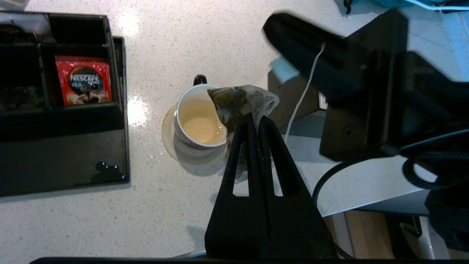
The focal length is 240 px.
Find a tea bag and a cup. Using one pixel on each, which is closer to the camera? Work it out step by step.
Tea bag: at (238, 100), depth ≈ 14.7 cm
Cup: at (199, 128), depth ≈ 39.6 cm
Depths: 14.7 < 39.6
Closer: tea bag
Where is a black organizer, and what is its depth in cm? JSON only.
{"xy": [59, 138], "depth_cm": 34.5}
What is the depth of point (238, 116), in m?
0.144
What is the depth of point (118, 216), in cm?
34.9
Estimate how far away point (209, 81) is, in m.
0.447
